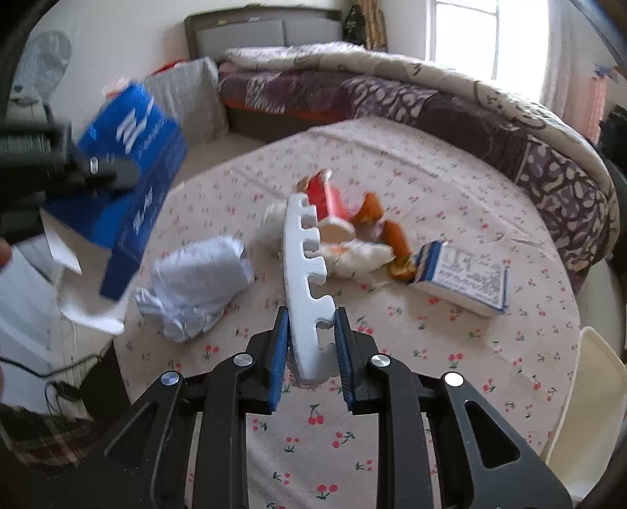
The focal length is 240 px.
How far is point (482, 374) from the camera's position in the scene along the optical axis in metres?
0.155

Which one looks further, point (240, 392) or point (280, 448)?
point (280, 448)

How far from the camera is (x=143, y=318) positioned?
211mm

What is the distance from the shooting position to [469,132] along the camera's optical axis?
38.9 cm

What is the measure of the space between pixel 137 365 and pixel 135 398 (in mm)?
36

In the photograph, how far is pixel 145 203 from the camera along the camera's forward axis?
0.123 m

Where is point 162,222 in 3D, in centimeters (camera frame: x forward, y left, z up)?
(31.2, 22.8, 5.1)

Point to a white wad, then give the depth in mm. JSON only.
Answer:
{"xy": [357, 255], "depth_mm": 217}

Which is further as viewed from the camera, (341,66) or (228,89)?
(228,89)

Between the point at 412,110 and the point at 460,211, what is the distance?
34.3 centimetres

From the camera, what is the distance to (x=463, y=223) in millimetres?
268

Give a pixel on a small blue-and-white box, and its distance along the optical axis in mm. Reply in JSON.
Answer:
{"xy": [464, 278], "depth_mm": 199}

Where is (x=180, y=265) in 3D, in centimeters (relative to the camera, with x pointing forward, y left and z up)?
(18.5, 11.4, -0.7)

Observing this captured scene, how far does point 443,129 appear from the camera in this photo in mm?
428

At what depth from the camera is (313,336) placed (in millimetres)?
107

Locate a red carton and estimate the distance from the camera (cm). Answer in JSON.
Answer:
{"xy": [323, 196], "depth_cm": 25.4}

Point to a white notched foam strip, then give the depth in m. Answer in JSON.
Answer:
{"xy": [304, 266], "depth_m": 0.133}

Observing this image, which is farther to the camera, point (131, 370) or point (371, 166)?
point (371, 166)

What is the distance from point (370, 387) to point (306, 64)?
3.344 feet

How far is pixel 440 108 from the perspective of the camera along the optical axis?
418 mm

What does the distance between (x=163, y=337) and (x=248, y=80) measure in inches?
43.19

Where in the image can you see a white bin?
(588, 399)
